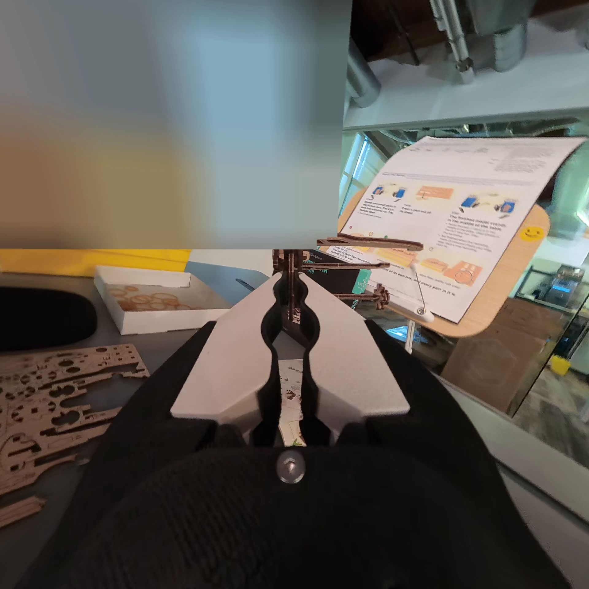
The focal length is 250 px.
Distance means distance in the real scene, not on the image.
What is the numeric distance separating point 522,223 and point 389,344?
1.383 feet

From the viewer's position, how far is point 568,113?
1.923 m

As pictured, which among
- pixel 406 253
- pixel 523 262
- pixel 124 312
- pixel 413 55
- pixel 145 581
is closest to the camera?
pixel 145 581

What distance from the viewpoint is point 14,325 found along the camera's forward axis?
25.9 centimetres

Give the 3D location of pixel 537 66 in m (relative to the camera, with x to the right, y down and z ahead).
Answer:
(1.984, -1.864, 2.016)

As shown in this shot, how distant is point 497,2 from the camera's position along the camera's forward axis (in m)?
1.670

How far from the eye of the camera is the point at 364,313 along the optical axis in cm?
421.0

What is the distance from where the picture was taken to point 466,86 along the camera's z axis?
2.356 m

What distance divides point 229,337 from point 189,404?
26 mm

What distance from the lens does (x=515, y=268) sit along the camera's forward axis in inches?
13.59

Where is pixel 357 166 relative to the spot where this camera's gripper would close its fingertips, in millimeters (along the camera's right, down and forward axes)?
(1128, -2271, 4264)

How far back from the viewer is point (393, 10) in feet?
7.193

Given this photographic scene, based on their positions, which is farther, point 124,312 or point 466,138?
point 466,138

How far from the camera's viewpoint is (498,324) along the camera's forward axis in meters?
2.170

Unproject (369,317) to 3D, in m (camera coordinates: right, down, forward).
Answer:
(1.212, 0.381, 4.009)

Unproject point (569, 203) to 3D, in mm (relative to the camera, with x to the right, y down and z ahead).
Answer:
(4624, -1536, 4159)

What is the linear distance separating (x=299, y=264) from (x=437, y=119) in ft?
10.760

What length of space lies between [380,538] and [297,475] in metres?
0.018

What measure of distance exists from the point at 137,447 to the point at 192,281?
0.528 metres

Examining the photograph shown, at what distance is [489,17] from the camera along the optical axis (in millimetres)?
1772

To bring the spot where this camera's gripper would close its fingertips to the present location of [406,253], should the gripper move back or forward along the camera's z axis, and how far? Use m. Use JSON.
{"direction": "forward", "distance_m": 0.286}

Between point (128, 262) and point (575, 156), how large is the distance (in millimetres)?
4720

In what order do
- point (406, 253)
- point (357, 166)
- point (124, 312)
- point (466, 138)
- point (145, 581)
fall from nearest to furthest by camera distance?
point (145, 581) → point (124, 312) → point (406, 253) → point (466, 138) → point (357, 166)

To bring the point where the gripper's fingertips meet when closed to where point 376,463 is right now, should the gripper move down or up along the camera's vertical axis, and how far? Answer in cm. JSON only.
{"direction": "down", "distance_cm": 4.8}

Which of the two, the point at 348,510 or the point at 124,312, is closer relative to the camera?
the point at 348,510

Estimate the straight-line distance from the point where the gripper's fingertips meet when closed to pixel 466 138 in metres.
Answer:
0.614

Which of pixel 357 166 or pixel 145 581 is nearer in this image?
pixel 145 581
